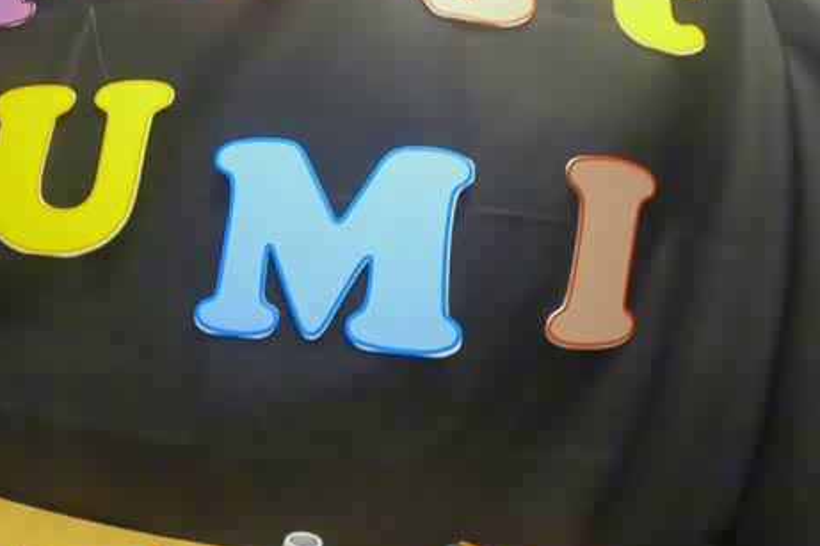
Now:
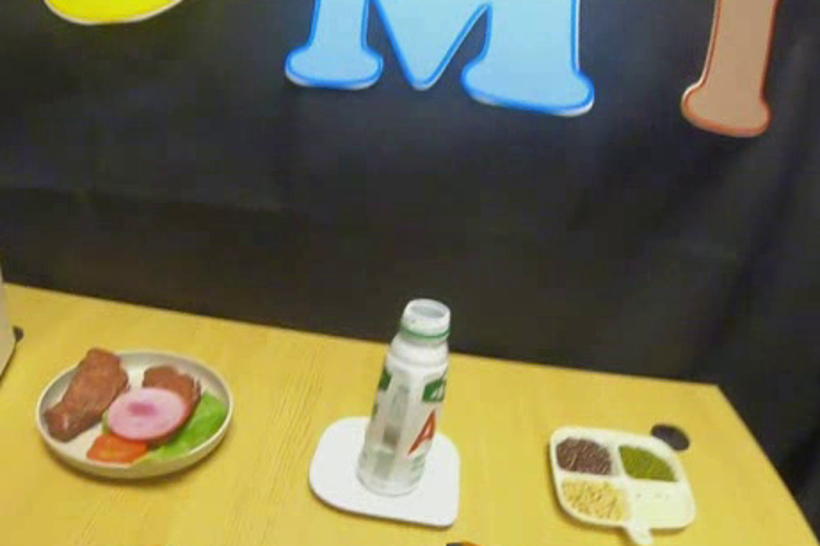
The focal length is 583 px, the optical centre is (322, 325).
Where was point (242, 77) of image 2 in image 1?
[157, 318]
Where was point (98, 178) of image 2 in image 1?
[29, 394]
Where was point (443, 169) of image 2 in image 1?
[330, 401]
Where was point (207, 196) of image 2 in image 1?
[124, 419]
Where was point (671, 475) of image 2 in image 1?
out of view
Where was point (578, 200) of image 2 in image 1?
[453, 421]
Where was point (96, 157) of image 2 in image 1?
[28, 375]
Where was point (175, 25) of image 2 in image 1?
[100, 261]
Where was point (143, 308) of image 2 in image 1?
[67, 516]
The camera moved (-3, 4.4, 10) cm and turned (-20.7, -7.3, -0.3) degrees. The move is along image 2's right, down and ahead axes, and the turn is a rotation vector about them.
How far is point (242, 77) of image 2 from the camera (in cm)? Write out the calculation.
In image 1: (157, 318)
Lens distortion: too large to triangulate
Depth by eye ≈ 59.0 cm
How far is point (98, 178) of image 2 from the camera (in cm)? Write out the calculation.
In image 1: (29, 394)
Lens distortion: too large to triangulate
Depth by eye ≈ 68.8 cm
